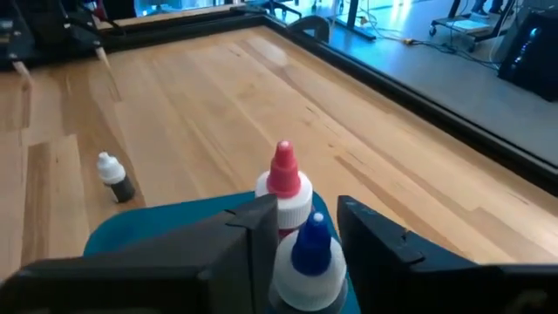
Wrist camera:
How far is point <315, 18> from me, looking through this camera?
A. 52.0 cm B. 29.7 cm
Answer: A
Find the depth of the blue-topped bottle near <311, 254>.
A. 4.2 cm B. 0.9 cm C. 2.0 cm D. 8.8 cm
Answer: D
Can you tell me which is farther away, point <528, 165> or point <312, 269>?
A. point <528, 165> B. point <312, 269>
Answer: A
